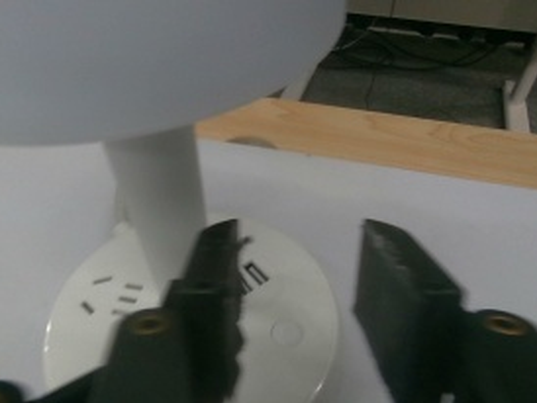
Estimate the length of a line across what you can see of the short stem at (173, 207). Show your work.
Actual size ≈ 2.2 cm
Endpoints: (128, 216), (205, 201)
Size in the image = √((205 - 128)² + (216 - 201)²) = 78 px
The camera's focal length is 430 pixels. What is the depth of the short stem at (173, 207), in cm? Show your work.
Depth = focal length × actual size / size in the image = 430 × 2.2 / 78 = 12.1 cm
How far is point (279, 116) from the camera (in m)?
0.36
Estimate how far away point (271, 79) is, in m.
0.07
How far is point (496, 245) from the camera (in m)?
0.24
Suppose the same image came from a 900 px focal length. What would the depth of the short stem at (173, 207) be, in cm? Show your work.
Depth = focal length × actual size / size in the image = 900 × 2.2 / 78 = 25.4 cm
